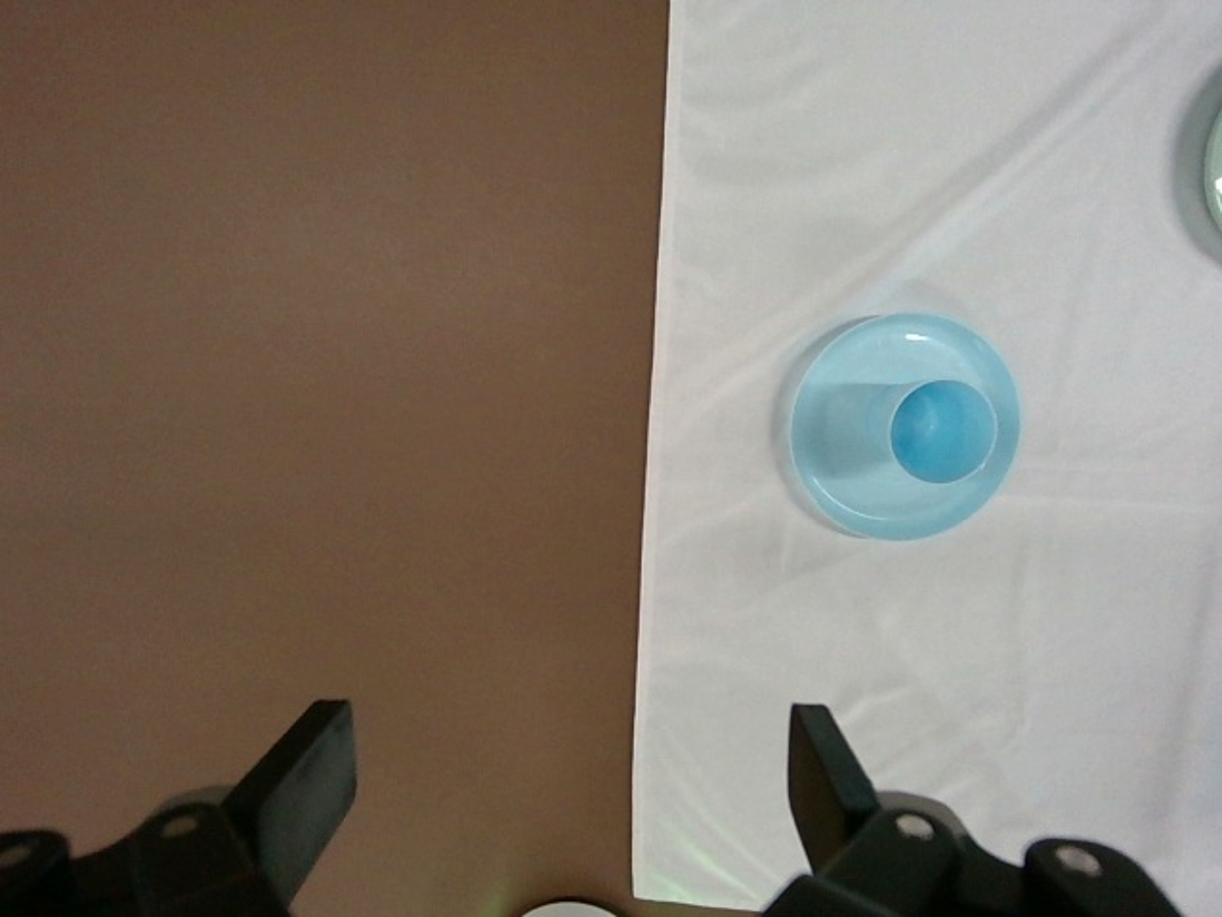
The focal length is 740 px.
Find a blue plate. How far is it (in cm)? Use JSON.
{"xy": [905, 348], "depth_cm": 59.1}
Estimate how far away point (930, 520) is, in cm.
61.2
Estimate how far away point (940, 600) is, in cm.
63.1
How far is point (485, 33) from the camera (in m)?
0.56
